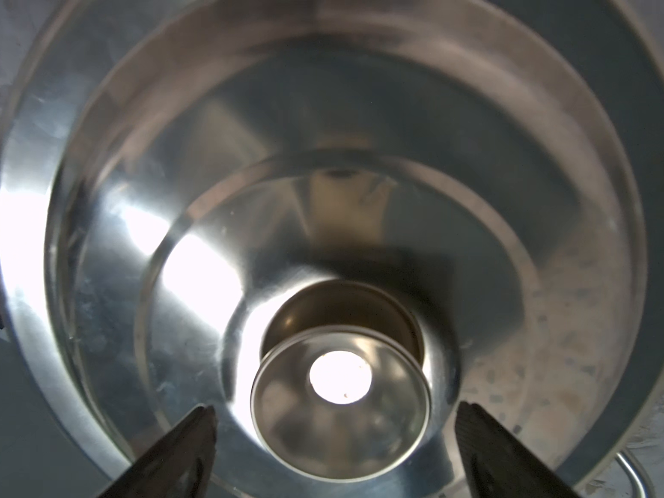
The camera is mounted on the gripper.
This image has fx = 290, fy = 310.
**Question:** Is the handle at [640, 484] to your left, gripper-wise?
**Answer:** no

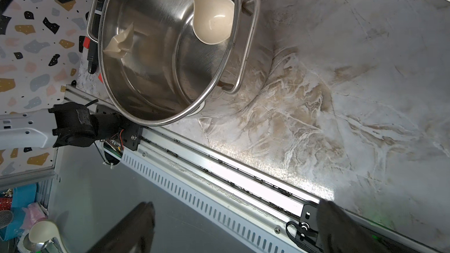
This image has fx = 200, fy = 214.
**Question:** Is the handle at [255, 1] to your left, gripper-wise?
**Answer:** no

